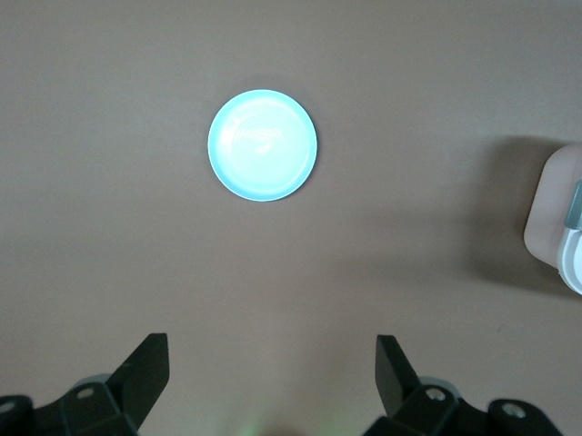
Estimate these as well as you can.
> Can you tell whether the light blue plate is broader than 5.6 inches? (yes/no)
Yes
